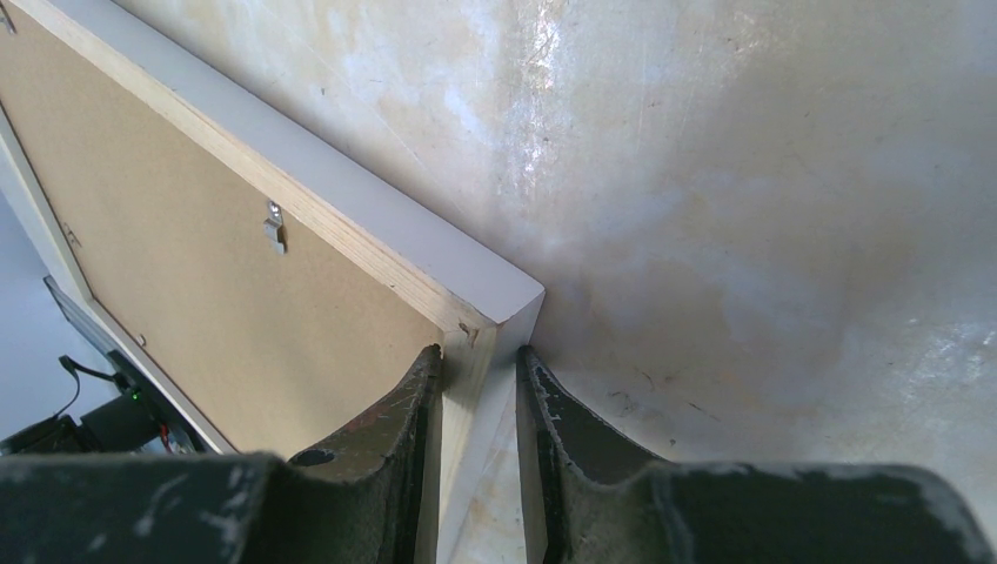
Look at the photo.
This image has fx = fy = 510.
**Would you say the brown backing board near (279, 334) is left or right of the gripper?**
It's left for the brown backing board near (279, 334).

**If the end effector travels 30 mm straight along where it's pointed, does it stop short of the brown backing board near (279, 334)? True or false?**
true

